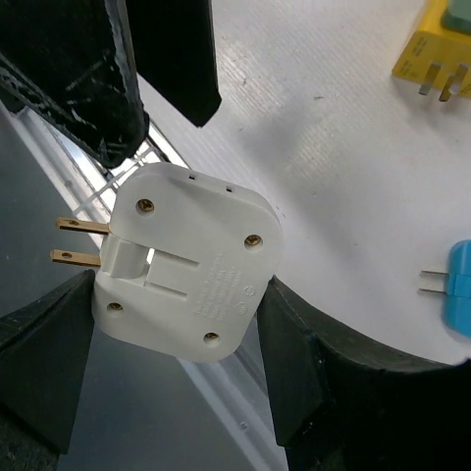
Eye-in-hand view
Operator: To crop this photo so the green plug @ (470, 17) is cut out but the white plug @ (186, 304) stays in, which side should be trimmed: left or right? Answer in JSON.
Robot: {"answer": "right"}
Operator: Imagine looking back at the camera from the far side of the scene. Would the blue plug @ (470, 287) be on your right or left compared to the white plug @ (186, 304)? Answer in JSON.
Robot: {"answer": "left"}
Operator: Turn the image upside down: which of the blue plug @ (470, 287) or the green plug @ (470, 17) would now appear lower? Answer in JSON.
Robot: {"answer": "the green plug"}
